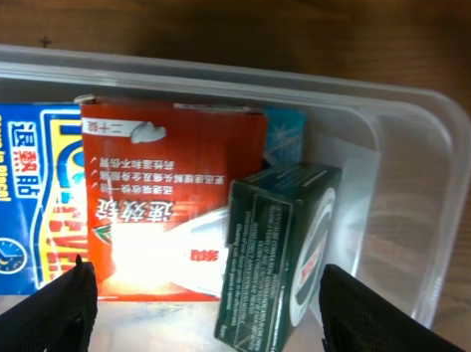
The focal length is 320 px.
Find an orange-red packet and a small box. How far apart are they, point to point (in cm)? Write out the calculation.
Orange-red packet: pixel (167, 153), depth ≈ 13.1 cm
Small box: pixel (283, 199), depth ≈ 11.4 cm
Offset across the image ≈ 4.6 cm
Depth offset = 13.1 − 11.4 = 1.7 cm
Total distance = √(offset across the image² + depth offset²) = √(4.6² + 1.7²) = 4.9 cm
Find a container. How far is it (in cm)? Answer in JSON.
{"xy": [391, 132], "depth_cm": 19.0}
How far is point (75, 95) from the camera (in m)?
0.177
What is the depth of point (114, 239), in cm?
13.6
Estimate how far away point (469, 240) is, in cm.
20.9
